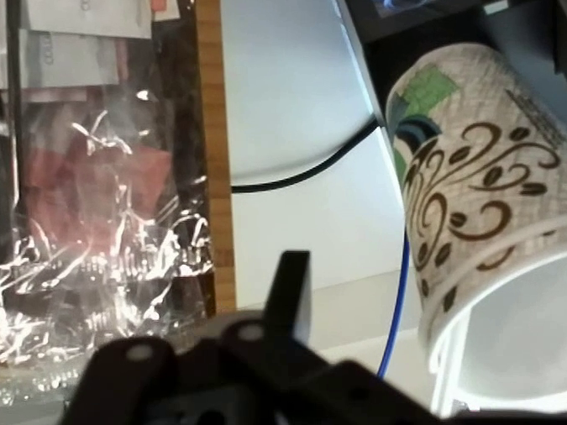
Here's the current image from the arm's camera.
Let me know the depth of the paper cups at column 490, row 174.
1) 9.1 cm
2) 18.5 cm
2)

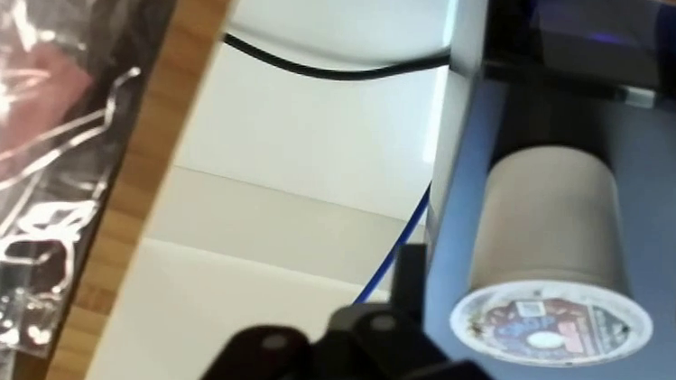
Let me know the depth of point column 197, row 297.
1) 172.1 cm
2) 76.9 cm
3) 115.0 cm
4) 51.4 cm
2)

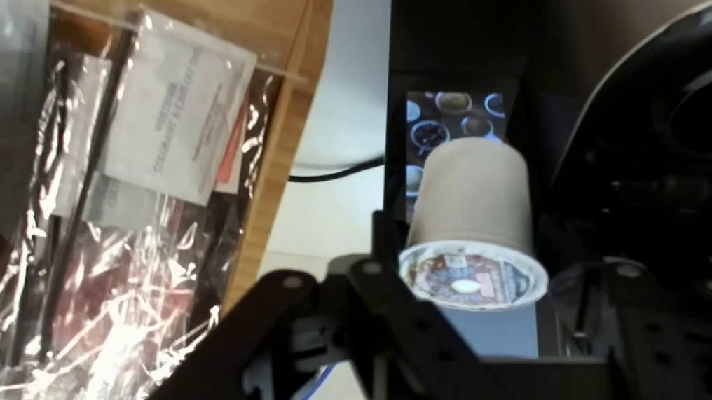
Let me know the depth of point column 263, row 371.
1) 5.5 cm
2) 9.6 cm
2)

